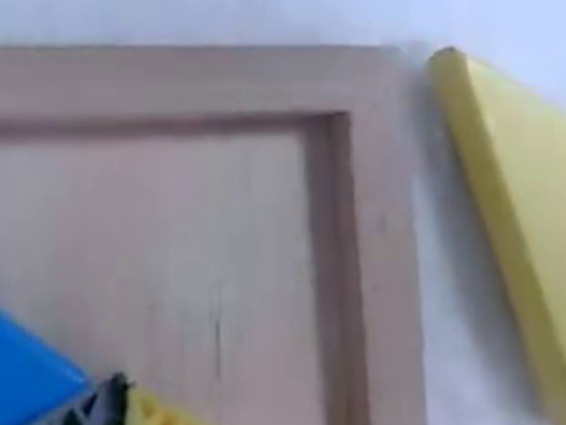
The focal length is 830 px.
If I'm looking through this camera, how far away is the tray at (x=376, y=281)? approx. 5.2 in
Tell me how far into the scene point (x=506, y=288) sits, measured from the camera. approx. 5.8 in
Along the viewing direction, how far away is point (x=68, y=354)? approx. 4.8 in
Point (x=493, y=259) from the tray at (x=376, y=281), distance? approx. 1.0 in
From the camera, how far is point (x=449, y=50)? approx. 5.5 in
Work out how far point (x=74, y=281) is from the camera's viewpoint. approx. 4.8 in
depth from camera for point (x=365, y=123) approx. 5.3 in
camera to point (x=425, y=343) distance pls approx. 5.6 in
